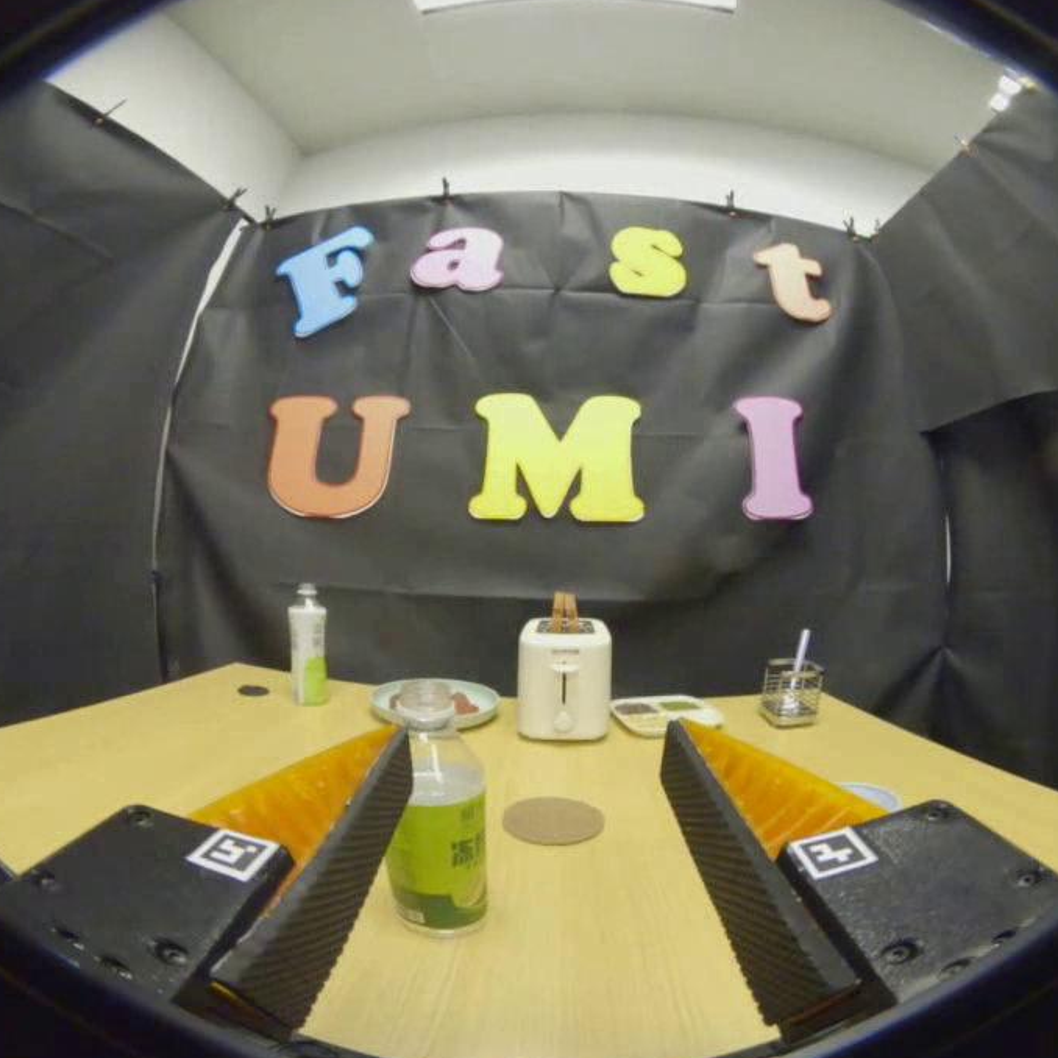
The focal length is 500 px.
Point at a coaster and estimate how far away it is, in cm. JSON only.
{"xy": [546, 818], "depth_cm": 38.4}
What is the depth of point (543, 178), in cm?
110.1
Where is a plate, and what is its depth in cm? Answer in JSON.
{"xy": [476, 693], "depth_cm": 76.5}
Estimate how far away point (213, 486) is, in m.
0.902
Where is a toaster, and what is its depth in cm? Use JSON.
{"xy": [560, 657], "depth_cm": 60.7}
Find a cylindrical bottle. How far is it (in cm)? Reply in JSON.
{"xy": [436, 857], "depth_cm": 19.3}
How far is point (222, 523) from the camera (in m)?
0.895
